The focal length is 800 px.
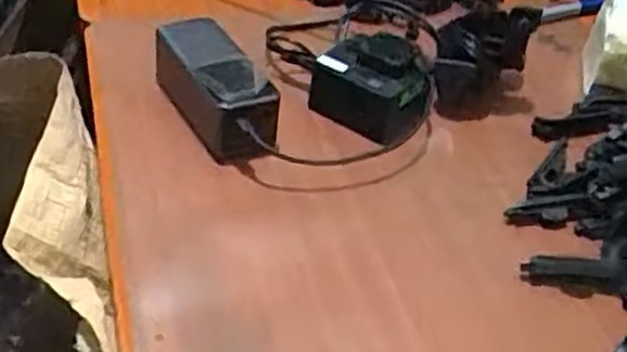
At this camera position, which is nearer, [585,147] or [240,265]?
[240,265]

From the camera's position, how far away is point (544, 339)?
499 millimetres

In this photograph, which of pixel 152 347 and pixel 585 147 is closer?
pixel 152 347

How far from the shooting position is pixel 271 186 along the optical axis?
598 millimetres

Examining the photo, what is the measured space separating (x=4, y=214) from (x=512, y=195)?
419mm

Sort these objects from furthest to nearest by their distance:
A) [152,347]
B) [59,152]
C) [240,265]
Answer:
[59,152]
[240,265]
[152,347]

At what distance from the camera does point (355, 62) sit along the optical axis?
0.651 meters

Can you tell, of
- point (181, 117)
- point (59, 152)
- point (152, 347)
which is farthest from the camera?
point (181, 117)

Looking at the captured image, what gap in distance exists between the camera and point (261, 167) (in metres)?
0.598

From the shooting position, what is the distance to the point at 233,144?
602 mm

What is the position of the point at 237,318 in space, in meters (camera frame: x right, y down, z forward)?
(-0.046, 0.087, 0.481)

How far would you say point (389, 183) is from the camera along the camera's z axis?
61.4 centimetres

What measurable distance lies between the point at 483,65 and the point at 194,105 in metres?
0.248

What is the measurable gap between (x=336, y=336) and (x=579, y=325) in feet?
0.523

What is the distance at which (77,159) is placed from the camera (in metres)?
0.584

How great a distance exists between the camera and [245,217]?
0.566 meters

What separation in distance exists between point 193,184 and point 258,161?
0.052 meters

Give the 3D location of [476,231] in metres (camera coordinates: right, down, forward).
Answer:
(0.118, 0.040, 0.584)

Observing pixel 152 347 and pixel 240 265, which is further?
pixel 240 265

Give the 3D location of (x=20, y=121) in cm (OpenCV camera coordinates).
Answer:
(-23.9, -4.4, 64.2)

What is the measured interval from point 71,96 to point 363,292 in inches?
10.67

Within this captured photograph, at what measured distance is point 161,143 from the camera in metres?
0.626

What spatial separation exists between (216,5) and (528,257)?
16.83 inches
